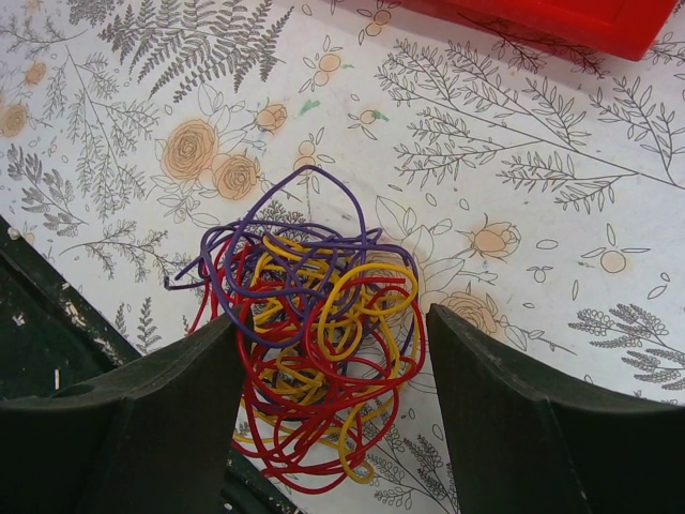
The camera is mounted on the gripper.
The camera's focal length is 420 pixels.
Camera-to-spot at (554, 338) range (centimeters)? Round it.
17
Is the gap between the camera and the spot at (180, 447) smaller than 4 cm?
No.
What's the z-distance of the spot at (560, 125) from the camera (centimeters)? Round it.
19
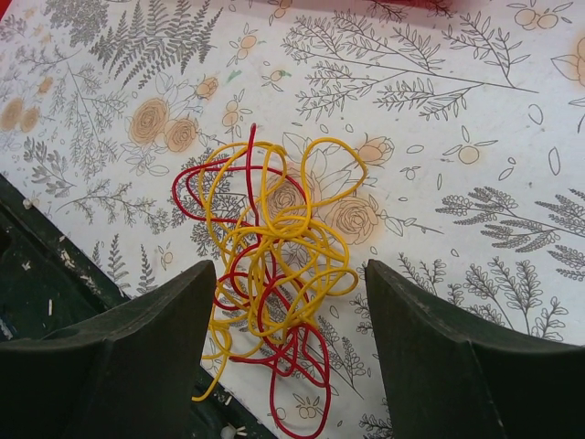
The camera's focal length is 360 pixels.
Camera-to-spot at (207, 310) range (centimeters)? Round it.
14
Is the gap between the camera and the spot at (374, 47) smaller than 10 cm?
No.
What's the z-distance of the spot at (339, 364) from the camera (centimeters)? Round it.
17
